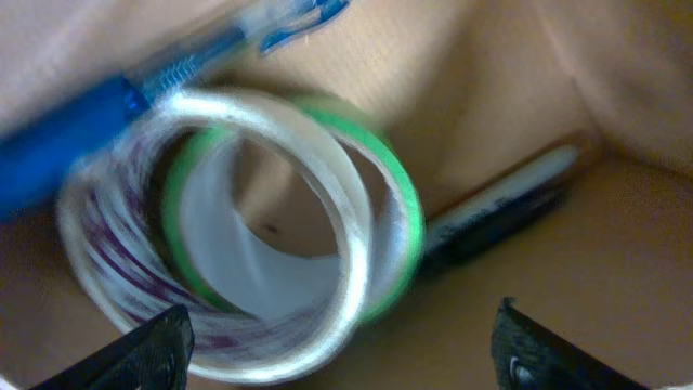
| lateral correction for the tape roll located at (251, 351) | left |
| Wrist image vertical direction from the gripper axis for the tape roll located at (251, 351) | down |
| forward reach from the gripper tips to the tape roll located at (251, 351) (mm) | 14 |
